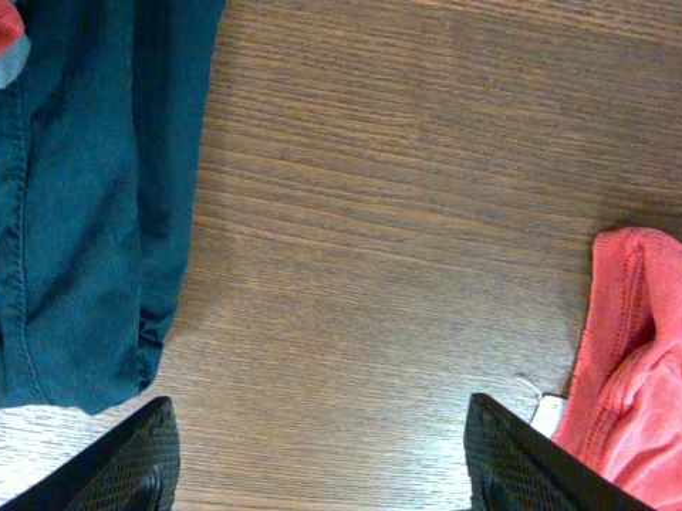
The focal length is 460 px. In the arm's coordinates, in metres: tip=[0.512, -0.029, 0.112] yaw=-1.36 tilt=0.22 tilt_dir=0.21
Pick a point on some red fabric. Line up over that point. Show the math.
Red fabric: at (669, 426)
Spot straight below the gripper: (324, 271)
Error right in the image ~ 0.164 m
Error up in the image ~ -0.071 m
Image right, in the arm's axes = (cos(yaw), sin(yaw)) = (cos(-1.36), sin(-1.36)) = (0.209, -0.978)
Image up, in the arm's axes = (-sin(yaw), cos(yaw)) = (0.978, 0.209)
Move = error right * image right + error up * image up = 0.164 * (0.209, -0.978) + (-0.071) * (0.978, 0.209) = (-0.035, -0.175) m
Target = tip + move = (0.512, -0.029) + (-0.035, -0.175) = (0.477, -0.204) m
Distance to move = sqrt((-0.035)**2 + (-0.175)**2) = 0.178 m
Lined up before moving (within 0.02 m)? 0.178 >= 0.02, so no
